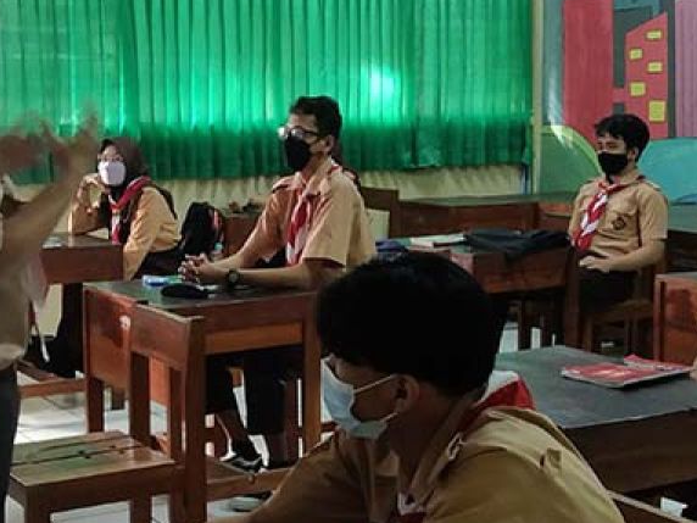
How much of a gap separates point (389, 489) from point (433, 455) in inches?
6.1

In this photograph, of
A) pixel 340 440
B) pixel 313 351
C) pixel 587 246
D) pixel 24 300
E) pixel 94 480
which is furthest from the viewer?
pixel 587 246

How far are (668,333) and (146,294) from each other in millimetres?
1734

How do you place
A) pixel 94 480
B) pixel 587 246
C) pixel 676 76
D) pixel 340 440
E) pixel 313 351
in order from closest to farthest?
1. pixel 340 440
2. pixel 94 480
3. pixel 313 351
4. pixel 587 246
5. pixel 676 76

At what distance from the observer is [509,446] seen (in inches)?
57.9

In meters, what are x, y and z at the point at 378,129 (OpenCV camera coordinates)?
(0.17, -0.74, 7.45)

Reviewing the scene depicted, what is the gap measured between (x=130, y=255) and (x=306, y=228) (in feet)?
4.26

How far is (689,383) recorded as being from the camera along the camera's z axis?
2.88m

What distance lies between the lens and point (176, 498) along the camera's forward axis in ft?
11.2

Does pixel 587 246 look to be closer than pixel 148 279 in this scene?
No

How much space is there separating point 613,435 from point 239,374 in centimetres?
300

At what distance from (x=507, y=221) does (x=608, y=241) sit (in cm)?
157

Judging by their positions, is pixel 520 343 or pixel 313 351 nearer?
pixel 313 351

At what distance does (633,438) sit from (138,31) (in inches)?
185

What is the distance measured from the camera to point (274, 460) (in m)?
4.38

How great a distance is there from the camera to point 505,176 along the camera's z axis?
26.4 ft

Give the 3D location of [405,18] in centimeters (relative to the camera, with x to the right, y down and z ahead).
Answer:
(32, -136, 748)

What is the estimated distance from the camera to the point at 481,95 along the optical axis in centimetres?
782

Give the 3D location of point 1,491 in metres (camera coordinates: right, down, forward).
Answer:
(-0.60, 0.40, 2.32)

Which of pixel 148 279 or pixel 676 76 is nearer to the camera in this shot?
pixel 148 279

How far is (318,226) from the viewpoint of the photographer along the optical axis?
4.20 m

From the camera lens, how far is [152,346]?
141 inches

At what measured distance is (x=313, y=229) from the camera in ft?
13.9
